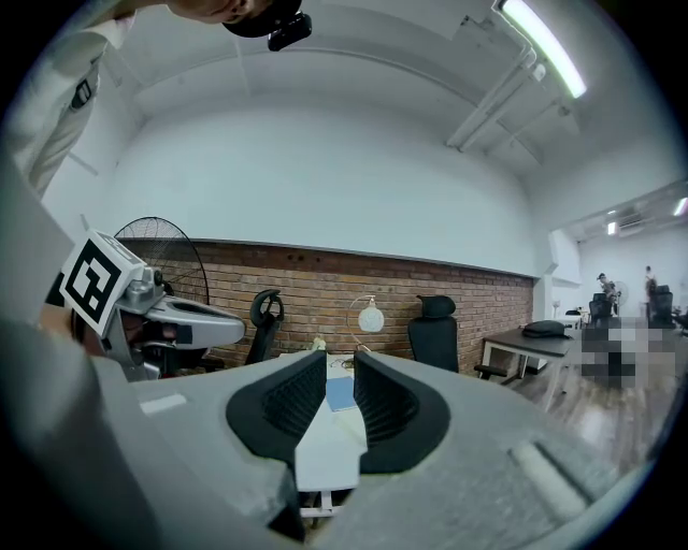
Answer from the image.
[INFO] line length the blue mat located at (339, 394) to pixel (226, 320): 598 mm.
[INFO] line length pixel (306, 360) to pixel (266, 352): 520 mm.
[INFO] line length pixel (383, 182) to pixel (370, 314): 936 mm.
